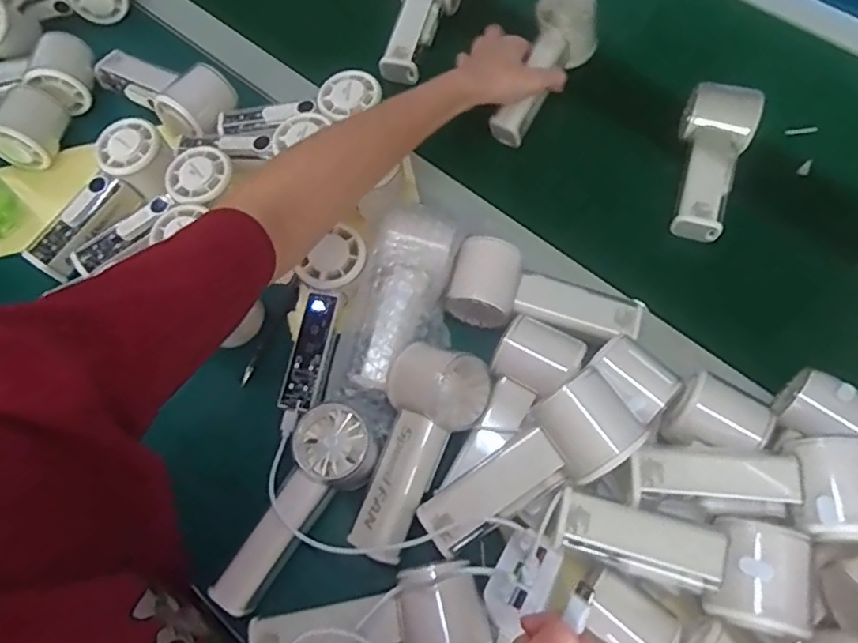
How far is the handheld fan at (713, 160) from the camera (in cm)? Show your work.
Edge pixels: (731, 85), (684, 238)
Real span ≈ 14.3 cm
Span in pixels = √((731 − 684)² + (238 − 85)²) = 160 px
Focal length ≈ 610 px
Depth = focal length × real span ÷ span in pixels = 610 × 14.3 ÷ 160 = 54.5 cm
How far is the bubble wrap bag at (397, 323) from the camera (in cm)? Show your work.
Edge pixels: (434, 210), (378, 440)
Real span ≈ 18.5 cm
Span in pixels = √((434 − 378)² + (440 − 210)²) = 237 px
Depth = focal length × real span ÷ span in pixels = 610 × 18.5 ÷ 237 = 47.6 cm
